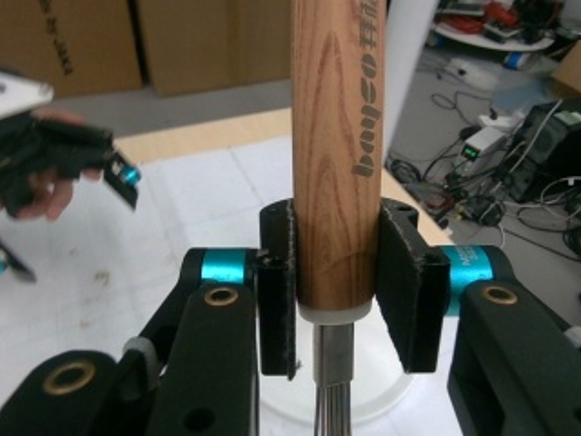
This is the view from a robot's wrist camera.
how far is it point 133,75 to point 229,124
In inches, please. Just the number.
53

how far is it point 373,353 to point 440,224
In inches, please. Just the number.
47

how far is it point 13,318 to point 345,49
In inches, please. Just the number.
17

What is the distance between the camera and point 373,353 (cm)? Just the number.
38

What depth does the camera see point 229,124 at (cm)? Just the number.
67

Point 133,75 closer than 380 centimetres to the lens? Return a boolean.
true

